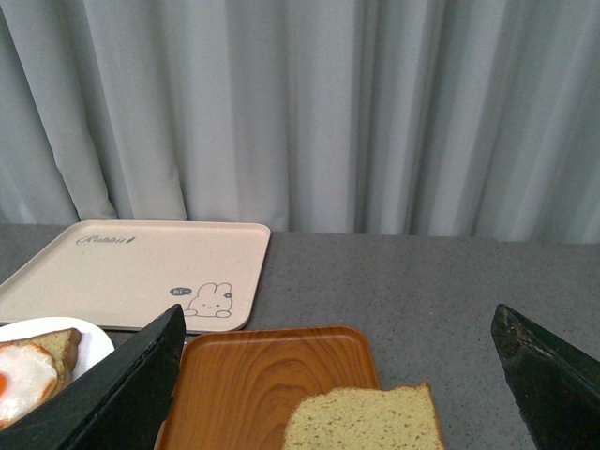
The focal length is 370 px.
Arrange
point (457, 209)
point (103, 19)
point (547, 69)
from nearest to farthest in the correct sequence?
point (103, 19)
point (547, 69)
point (457, 209)

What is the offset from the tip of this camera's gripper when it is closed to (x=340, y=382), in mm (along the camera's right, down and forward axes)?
(37, 146, 310)

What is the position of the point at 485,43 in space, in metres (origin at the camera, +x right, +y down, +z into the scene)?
(0.265, -0.267, 0.530)

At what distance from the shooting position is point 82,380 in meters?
0.070

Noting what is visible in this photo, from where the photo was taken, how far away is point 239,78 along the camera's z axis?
545 millimetres

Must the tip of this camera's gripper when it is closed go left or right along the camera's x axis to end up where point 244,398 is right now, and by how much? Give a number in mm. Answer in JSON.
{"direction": "left", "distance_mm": 67}

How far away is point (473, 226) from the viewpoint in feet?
2.313

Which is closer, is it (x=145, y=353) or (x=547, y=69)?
(x=145, y=353)

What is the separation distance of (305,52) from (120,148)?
33.0 centimetres

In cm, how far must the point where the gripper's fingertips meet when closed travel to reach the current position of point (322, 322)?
40.4

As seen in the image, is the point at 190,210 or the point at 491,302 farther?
the point at 190,210

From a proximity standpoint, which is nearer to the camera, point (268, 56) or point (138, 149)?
point (268, 56)

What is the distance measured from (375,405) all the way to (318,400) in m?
0.055

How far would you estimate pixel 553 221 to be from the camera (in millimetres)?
675

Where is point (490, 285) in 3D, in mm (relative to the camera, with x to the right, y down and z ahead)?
(283, 83, 552)

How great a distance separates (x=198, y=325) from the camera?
0.482m

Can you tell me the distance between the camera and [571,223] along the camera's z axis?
0.668 meters

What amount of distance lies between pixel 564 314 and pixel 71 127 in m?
0.776

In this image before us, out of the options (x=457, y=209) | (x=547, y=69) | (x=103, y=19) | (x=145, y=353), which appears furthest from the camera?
(x=457, y=209)

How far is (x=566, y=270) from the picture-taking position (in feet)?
1.913

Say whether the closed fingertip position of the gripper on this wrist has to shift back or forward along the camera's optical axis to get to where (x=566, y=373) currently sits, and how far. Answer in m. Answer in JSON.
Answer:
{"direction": "back", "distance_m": 0.026}

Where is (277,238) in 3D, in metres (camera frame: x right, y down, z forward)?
(-0.042, 0.017, 0.677)

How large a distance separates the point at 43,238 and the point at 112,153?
21.4 centimetres

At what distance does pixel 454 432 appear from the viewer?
14.24 inches

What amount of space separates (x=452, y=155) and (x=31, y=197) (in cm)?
75.2

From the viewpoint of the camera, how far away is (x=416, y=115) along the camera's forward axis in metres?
0.584

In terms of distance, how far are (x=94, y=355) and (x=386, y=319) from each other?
13.89 inches
